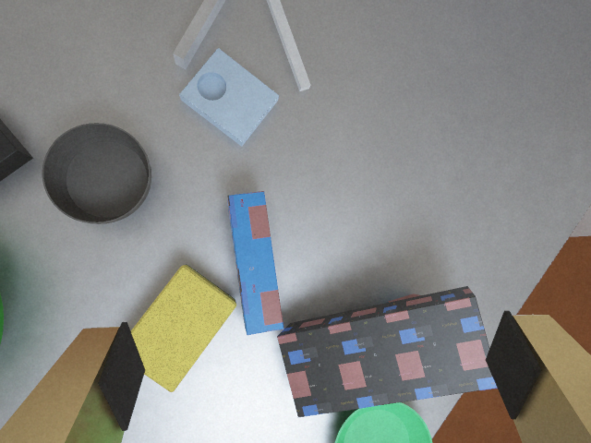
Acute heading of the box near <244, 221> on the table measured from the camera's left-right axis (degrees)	82
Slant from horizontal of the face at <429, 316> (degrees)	24
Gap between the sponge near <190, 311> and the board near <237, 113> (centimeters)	13
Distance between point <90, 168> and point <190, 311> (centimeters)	17
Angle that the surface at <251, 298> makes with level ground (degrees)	0
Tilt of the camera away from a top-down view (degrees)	10
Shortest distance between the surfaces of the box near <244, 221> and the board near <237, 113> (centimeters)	6
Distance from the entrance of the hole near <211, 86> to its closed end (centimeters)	1
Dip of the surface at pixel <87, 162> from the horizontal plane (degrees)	0
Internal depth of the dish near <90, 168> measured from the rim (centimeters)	3
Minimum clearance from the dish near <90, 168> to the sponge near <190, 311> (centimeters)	7
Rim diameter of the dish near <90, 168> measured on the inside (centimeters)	9
